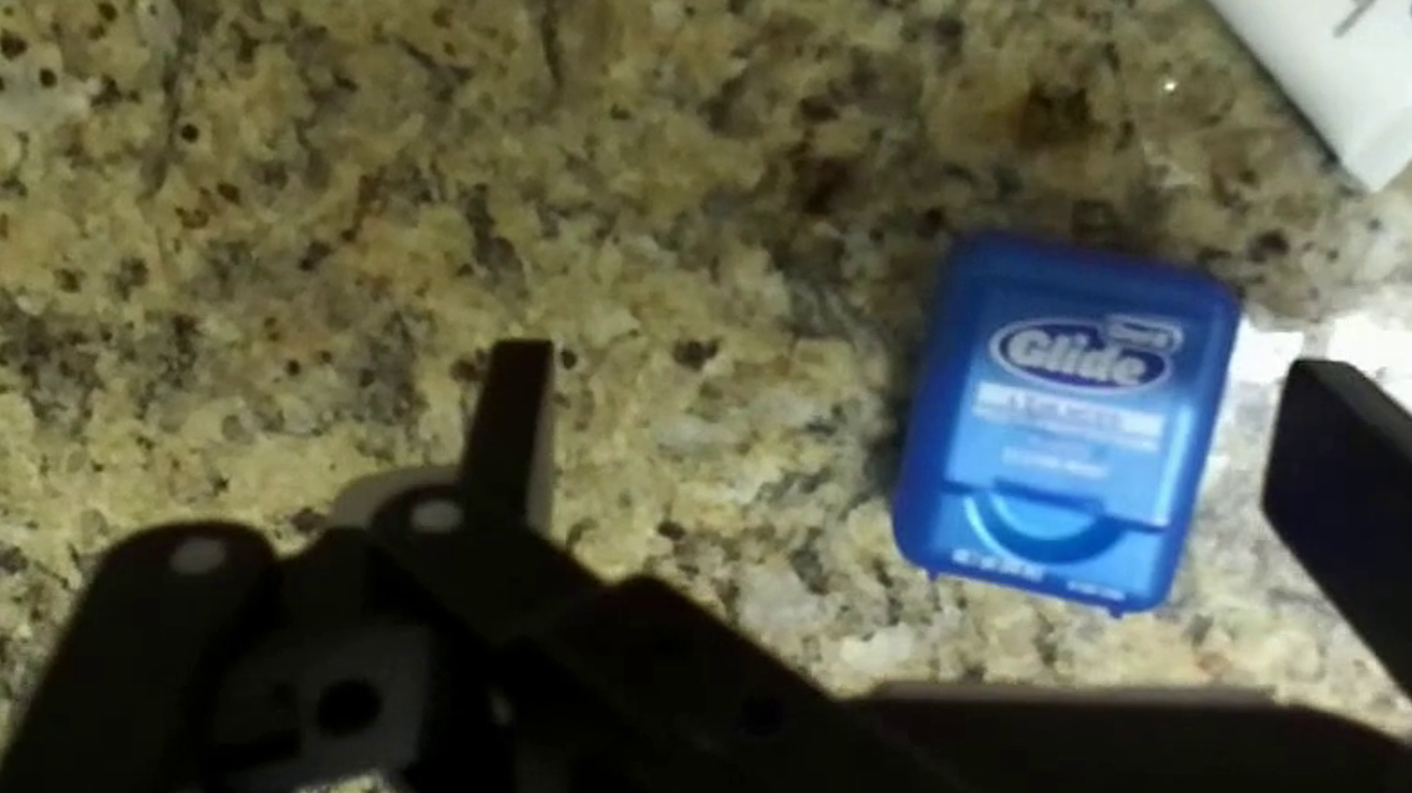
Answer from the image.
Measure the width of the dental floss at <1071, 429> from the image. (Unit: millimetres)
The physical width of the dental floss at <1071, 429> comes out to 40 millimeters.
